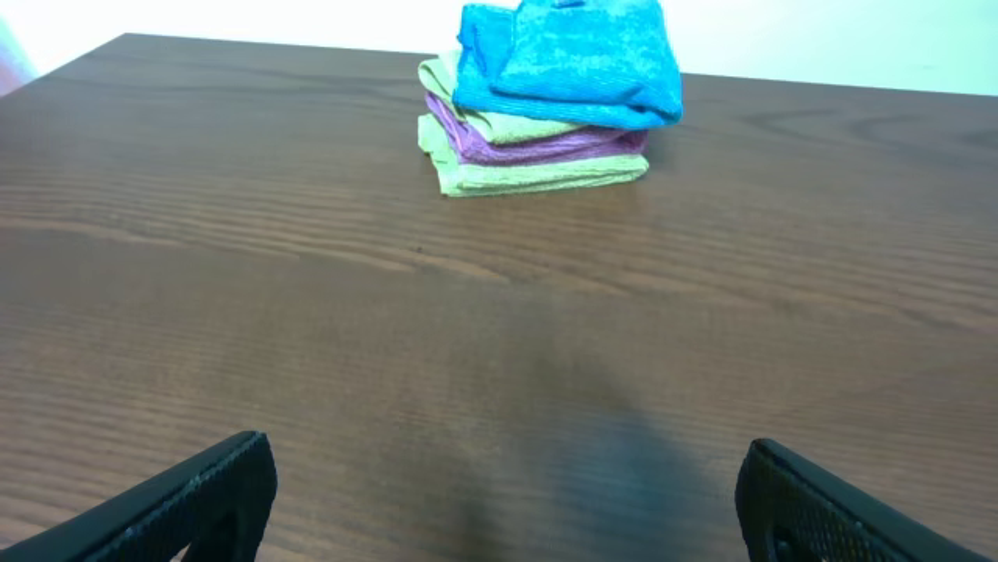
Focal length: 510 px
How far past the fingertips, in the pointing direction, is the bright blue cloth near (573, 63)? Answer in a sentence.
Measured along the approach axis, the fingertips are short of the bright blue cloth near (573, 63) by 0.284m.
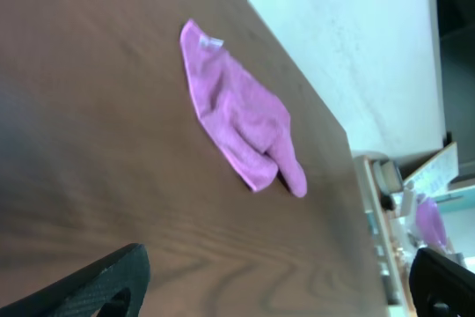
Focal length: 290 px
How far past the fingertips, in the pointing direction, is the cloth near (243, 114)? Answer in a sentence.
Measured along the approach axis, the fingertips are short of the cloth near (243, 114) by 0.268m.
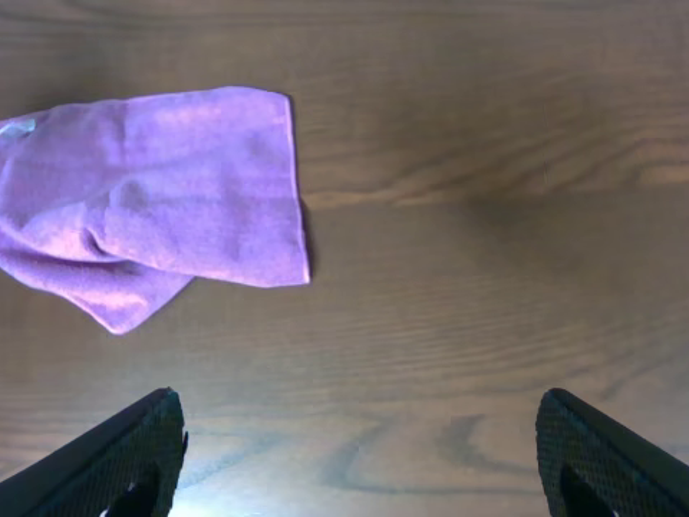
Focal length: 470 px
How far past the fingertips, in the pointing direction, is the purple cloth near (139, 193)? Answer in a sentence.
Measured along the approach axis, the fingertips are short of the purple cloth near (139, 193) by 0.279m.
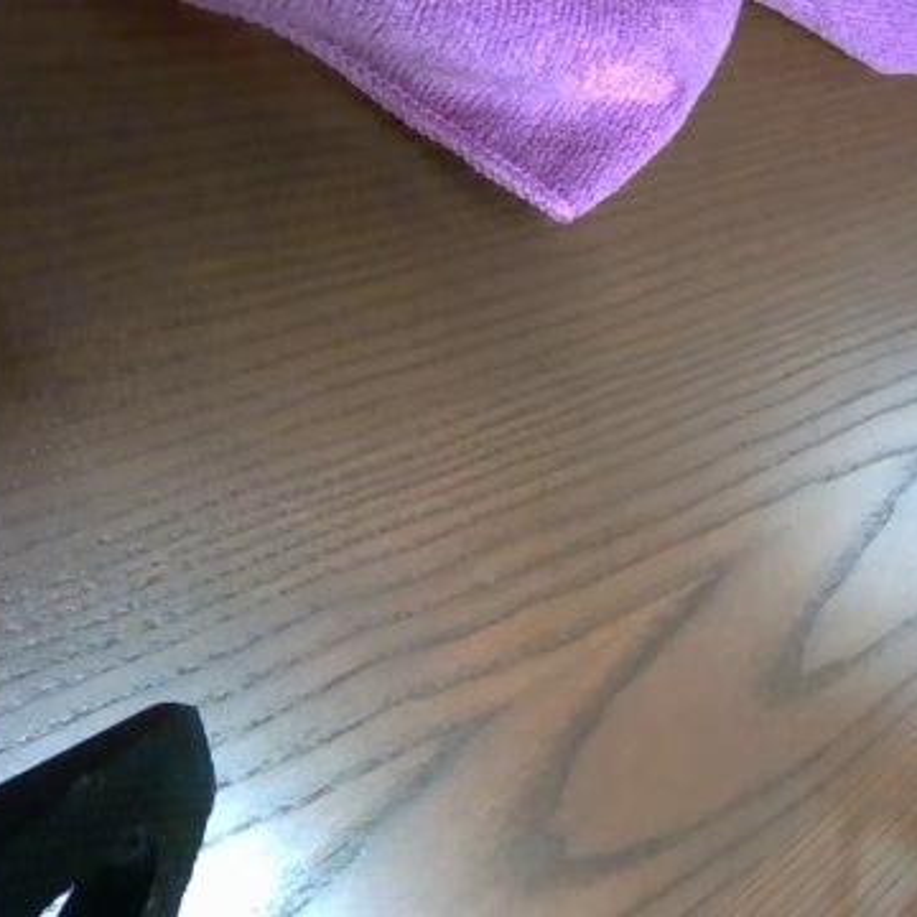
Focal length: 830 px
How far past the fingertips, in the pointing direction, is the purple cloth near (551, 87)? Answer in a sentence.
Measured along the approach axis, the fingertips are short of the purple cloth near (551, 87) by 0.116m.
